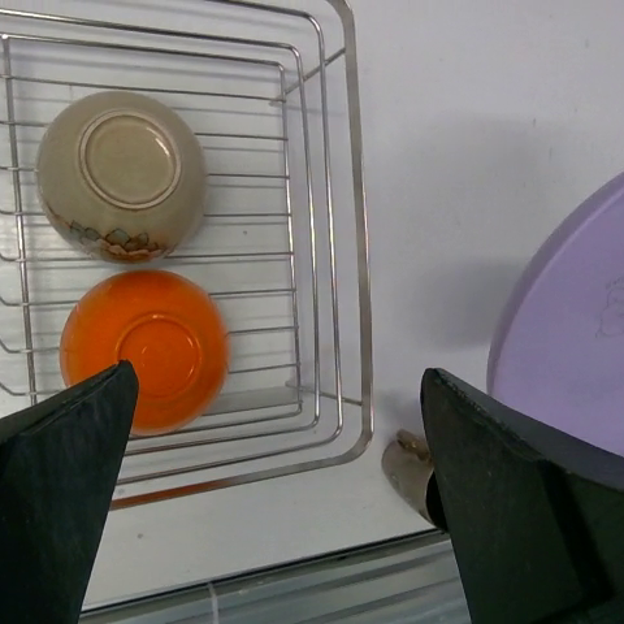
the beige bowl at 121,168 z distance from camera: 30 cm.
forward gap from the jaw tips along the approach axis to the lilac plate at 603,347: 8 cm.
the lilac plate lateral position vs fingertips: Right by 17 cm.
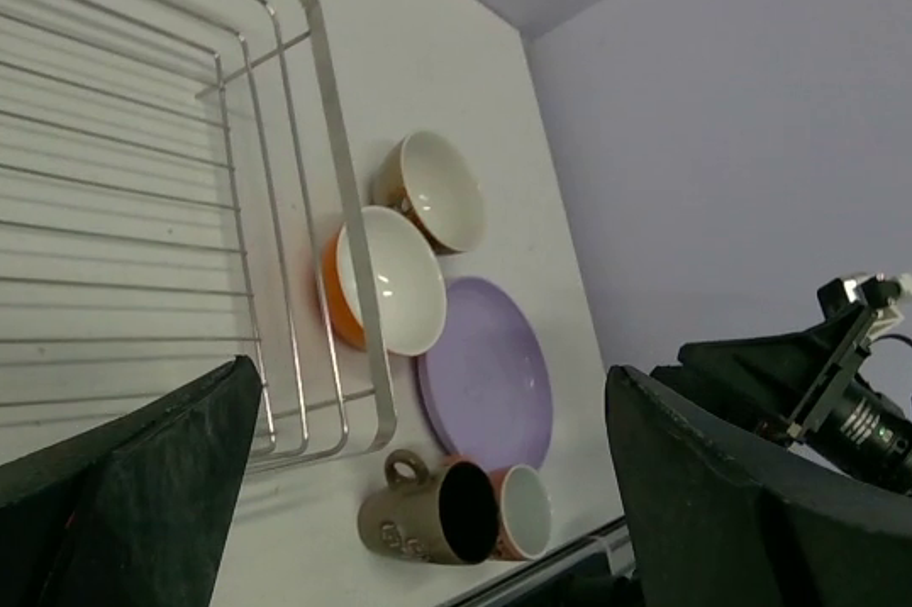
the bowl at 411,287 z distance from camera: 55 cm.
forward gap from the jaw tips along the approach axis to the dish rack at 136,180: 23 cm.
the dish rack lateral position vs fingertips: Left by 20 cm.
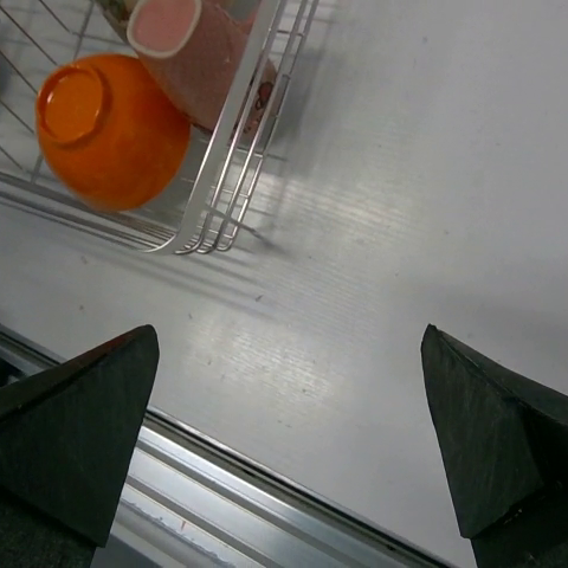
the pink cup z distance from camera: 25 cm.
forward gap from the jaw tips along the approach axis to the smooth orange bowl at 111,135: 18 cm.
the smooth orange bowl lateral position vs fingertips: Left by 12 cm.
